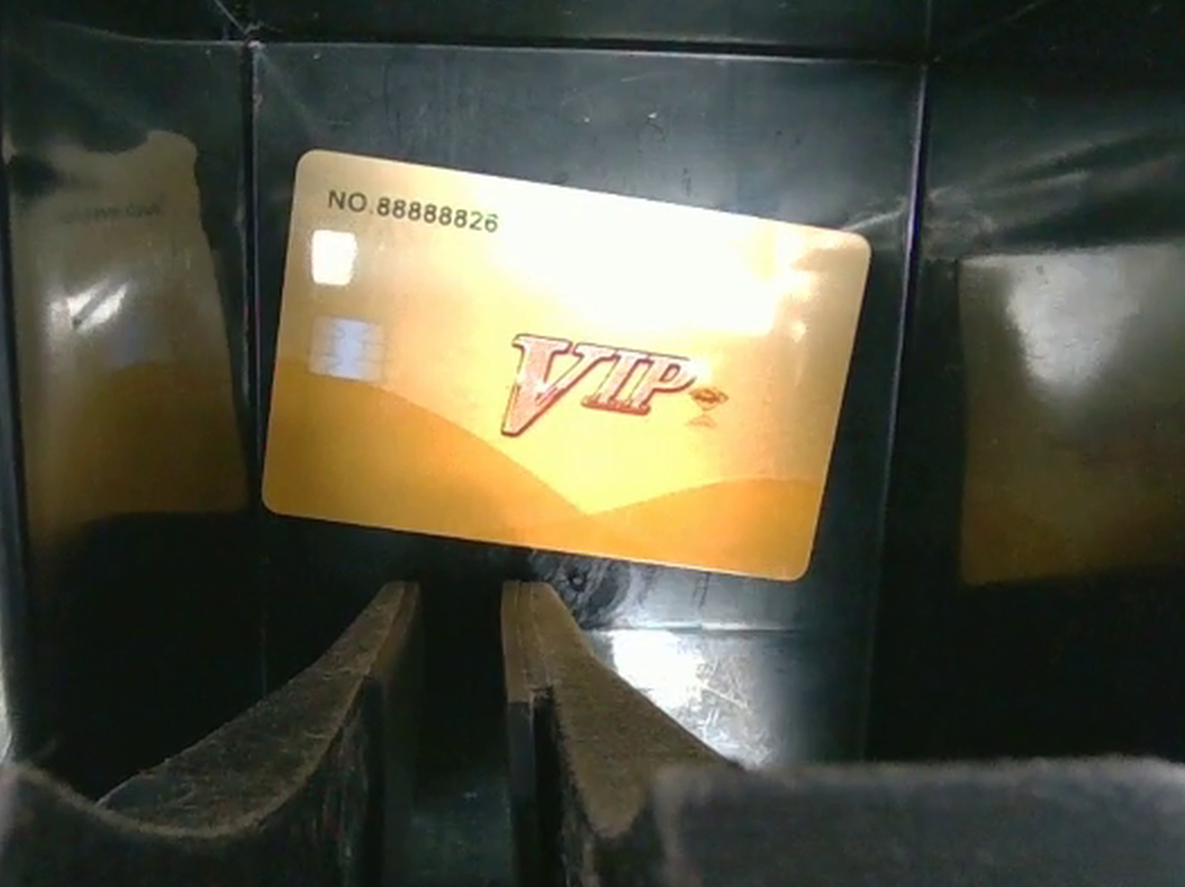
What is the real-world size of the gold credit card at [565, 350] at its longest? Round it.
9 cm

